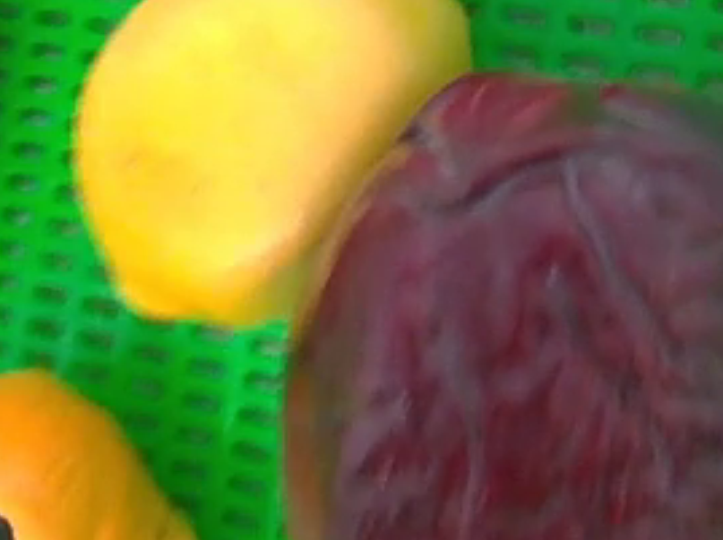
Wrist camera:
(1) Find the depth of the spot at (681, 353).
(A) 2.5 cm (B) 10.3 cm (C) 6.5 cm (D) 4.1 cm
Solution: B
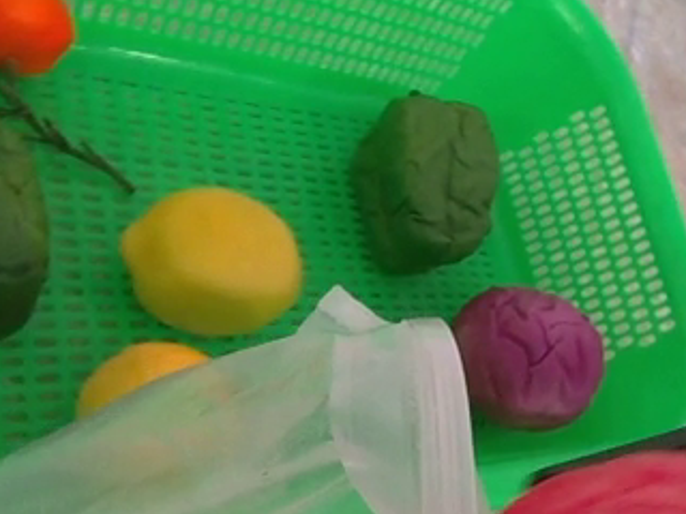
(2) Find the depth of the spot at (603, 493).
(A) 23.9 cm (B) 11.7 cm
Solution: B
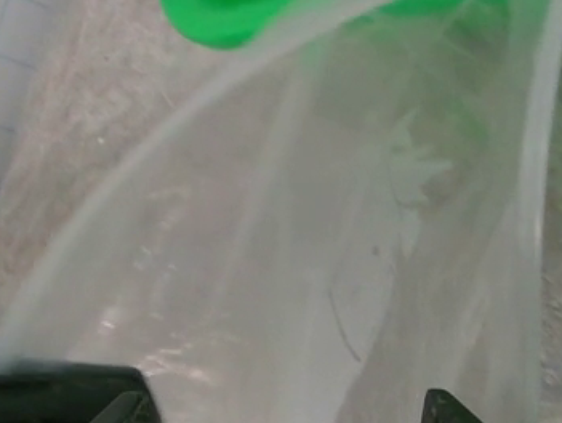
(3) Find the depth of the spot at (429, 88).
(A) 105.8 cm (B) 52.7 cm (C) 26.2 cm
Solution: C
